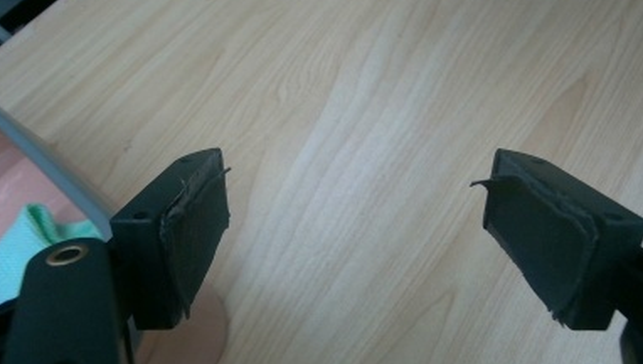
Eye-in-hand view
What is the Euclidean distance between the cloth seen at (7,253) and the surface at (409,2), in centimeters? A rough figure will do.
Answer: approximately 30 cm
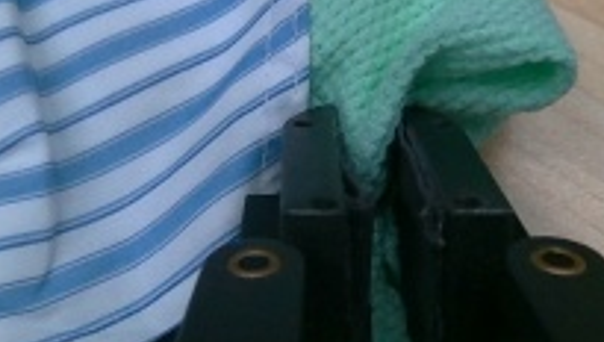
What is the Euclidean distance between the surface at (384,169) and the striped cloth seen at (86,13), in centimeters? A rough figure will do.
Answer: approximately 6 cm
